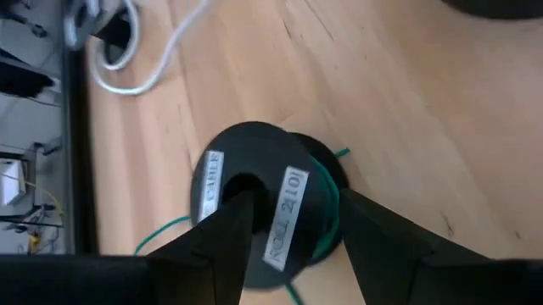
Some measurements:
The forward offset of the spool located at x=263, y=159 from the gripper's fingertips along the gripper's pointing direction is 0.006 meters.
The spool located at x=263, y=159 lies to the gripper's left.
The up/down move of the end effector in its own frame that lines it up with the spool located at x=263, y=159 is 0.016 meters up.
